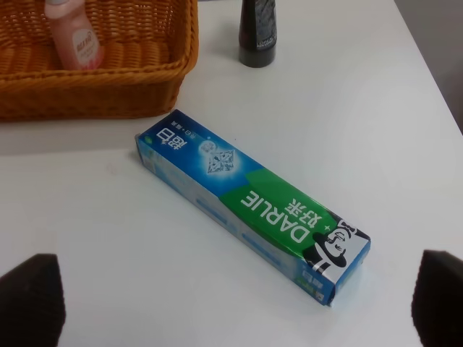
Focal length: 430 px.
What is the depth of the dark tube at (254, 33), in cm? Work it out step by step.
Actual span ≈ 4.6 cm
Endpoints: (239, 33), (276, 33)
Span in the image = 276 - 239 = 37 px
Distance = focal length * actual span / span in the image = 430 * 4.6 / 37 = 53.5 cm
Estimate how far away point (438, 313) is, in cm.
11.4
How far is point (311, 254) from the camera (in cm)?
35.7
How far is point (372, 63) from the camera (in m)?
0.557
